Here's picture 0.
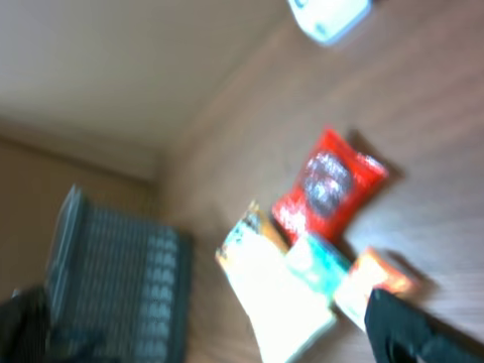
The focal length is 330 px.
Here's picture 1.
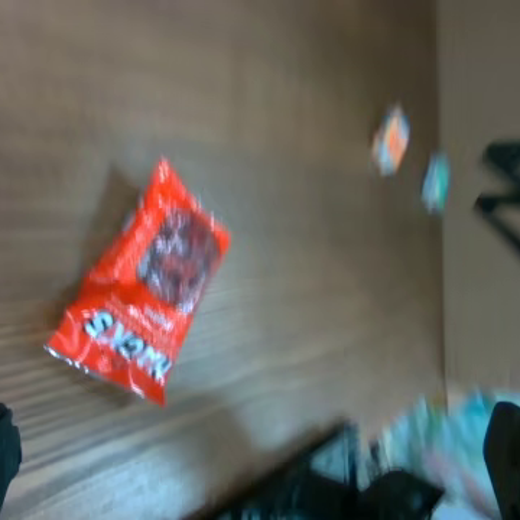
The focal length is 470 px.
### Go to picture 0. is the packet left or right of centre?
Right.

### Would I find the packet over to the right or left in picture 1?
Left.

